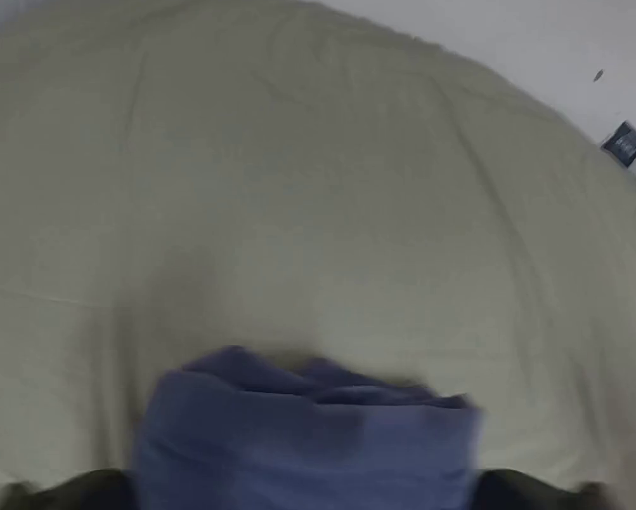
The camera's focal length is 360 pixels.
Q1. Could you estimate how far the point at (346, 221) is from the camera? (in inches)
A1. It's 14.4 in away.

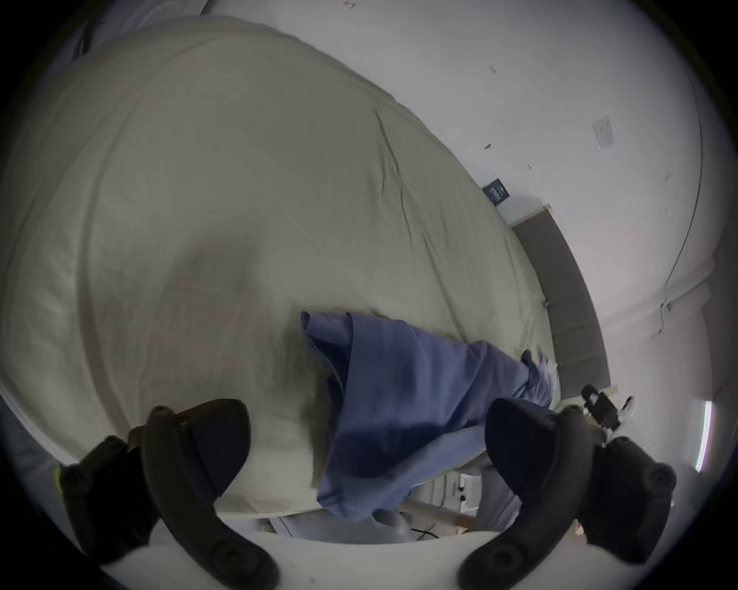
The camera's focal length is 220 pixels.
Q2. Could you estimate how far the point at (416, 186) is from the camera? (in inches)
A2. It's 14.3 in away.

